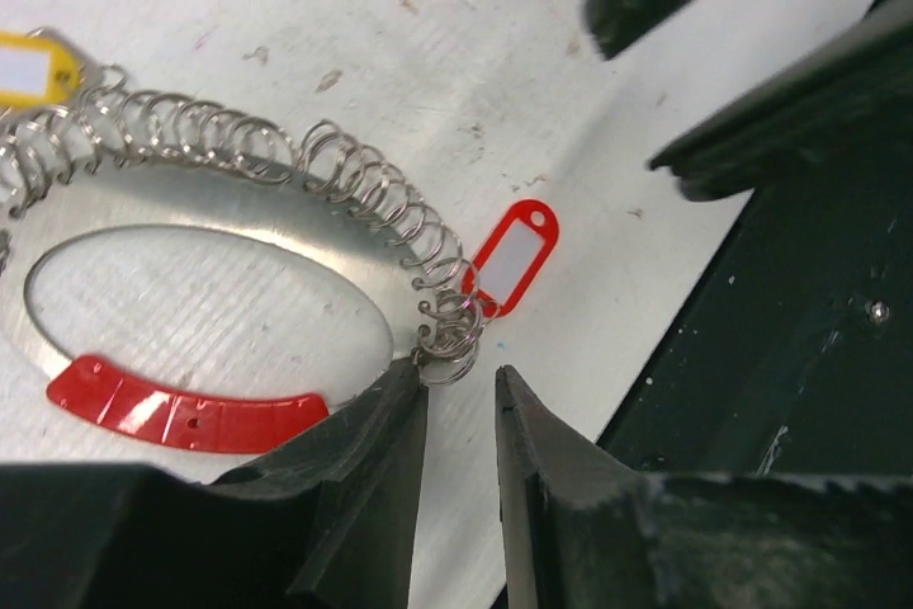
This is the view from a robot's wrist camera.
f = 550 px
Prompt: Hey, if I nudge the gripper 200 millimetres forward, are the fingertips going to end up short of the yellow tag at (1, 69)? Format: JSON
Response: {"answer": false}

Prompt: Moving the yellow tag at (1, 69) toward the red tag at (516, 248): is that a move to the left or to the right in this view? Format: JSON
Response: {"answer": "right"}

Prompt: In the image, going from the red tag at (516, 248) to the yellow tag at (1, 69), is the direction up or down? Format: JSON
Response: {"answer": "up"}

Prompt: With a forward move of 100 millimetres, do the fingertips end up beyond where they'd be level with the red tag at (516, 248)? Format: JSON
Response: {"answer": true}

